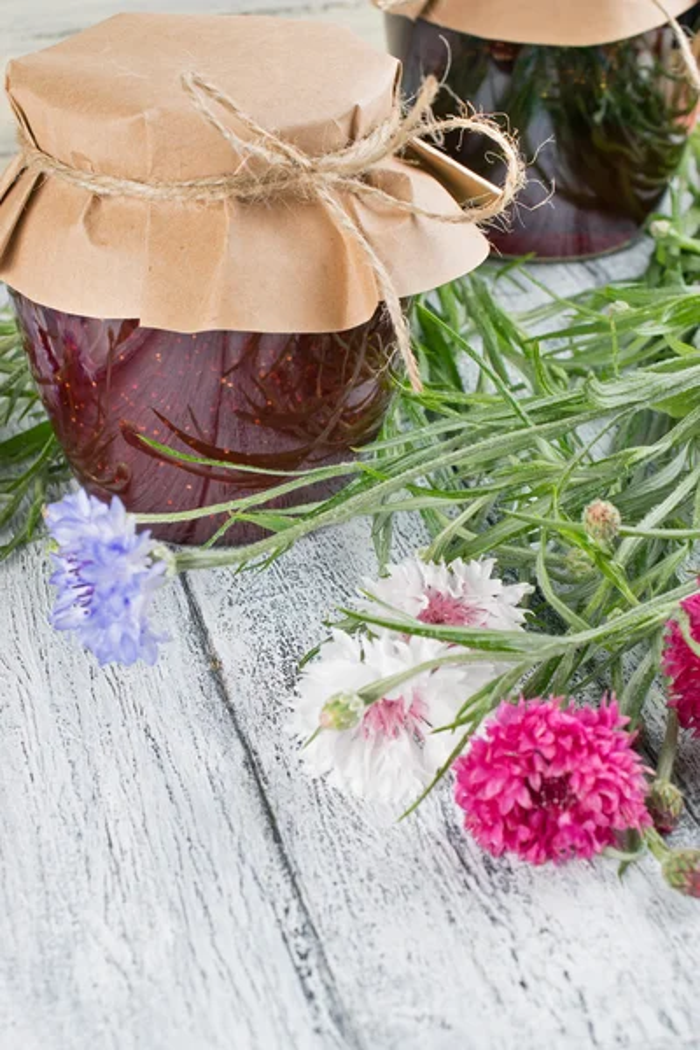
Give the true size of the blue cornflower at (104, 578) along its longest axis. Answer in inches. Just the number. 1.4
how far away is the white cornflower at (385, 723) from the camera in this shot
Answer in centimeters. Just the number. 43.7
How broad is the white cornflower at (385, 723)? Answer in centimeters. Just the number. 4.4
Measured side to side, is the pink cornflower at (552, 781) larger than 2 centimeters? Yes
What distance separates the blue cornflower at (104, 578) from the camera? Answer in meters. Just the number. 0.416
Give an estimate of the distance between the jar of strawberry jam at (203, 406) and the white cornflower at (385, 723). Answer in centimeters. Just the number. 10.5
